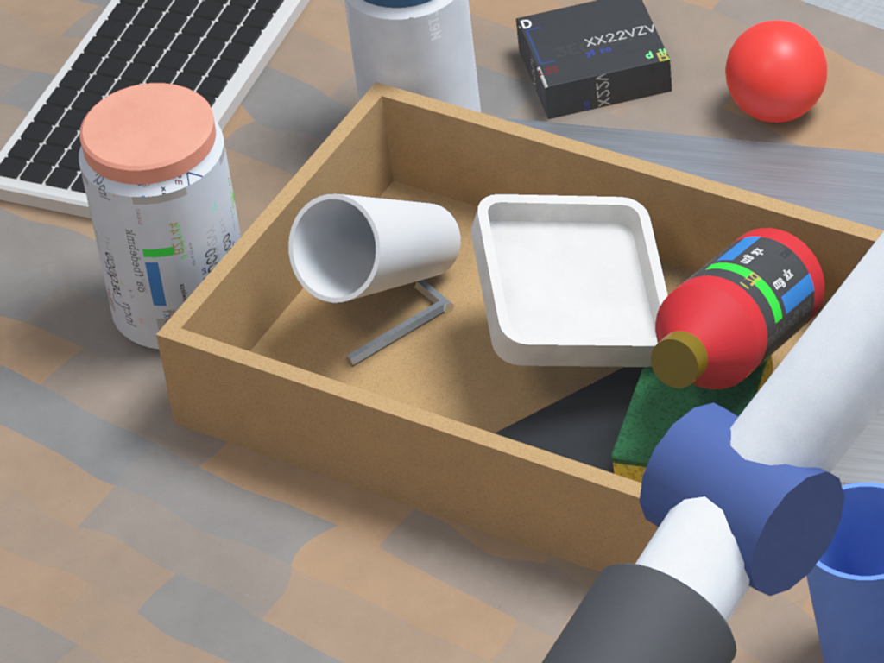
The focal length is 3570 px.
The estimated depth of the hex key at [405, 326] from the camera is 7 ft.
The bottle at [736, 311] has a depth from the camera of 7 ft.
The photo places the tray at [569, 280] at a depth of 7 ft.
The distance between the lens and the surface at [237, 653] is 7 ft.
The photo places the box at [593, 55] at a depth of 8 ft.
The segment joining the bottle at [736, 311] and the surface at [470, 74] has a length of 1 ft.
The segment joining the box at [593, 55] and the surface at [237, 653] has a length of 2 ft.
